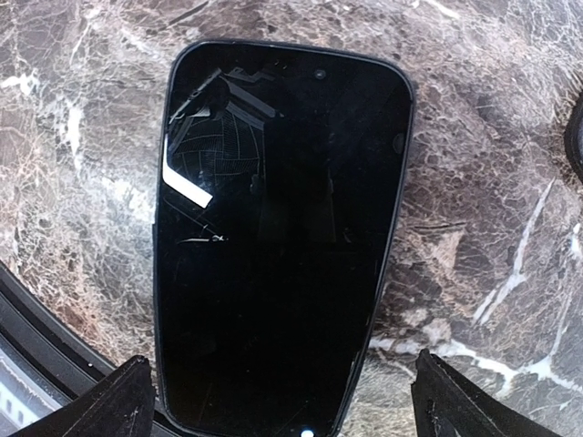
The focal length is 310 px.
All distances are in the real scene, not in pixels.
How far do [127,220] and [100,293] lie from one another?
0.035 metres

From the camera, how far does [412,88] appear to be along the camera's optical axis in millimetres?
93

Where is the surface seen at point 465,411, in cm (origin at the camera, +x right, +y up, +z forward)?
(4.9, -5.1, 6.3)

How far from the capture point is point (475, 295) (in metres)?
0.109

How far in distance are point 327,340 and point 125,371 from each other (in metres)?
0.070

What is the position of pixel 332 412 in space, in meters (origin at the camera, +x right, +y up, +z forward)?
(0.020, -0.080, 0.112)

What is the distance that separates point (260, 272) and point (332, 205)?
0.032 metres

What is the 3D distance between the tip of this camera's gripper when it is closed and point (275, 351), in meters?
0.015

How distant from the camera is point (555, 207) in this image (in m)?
0.102

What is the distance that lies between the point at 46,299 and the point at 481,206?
0.634ft

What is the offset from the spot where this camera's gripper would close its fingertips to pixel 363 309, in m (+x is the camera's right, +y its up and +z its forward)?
(0.028, 0.020, 0.011)

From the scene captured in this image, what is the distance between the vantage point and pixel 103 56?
99mm

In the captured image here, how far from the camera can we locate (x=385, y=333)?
0.366 ft

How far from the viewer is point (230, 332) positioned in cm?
10.7

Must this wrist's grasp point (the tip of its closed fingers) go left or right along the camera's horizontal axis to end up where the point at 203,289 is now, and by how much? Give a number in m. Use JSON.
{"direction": "left", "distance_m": 0.028}

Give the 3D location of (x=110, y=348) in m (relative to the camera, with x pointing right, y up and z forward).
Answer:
(-0.077, -0.057, 0.117)

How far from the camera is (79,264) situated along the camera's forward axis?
111 mm

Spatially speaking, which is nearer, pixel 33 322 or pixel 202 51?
pixel 202 51

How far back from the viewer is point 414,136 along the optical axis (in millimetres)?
101

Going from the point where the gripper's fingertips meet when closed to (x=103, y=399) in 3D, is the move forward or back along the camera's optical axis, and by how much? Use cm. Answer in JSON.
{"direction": "back", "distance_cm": 2.9}

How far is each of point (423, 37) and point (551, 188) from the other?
0.279 feet

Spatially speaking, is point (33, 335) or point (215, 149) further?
point (33, 335)

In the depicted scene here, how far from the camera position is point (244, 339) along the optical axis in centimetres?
10.7

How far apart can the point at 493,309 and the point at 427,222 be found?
0.176ft
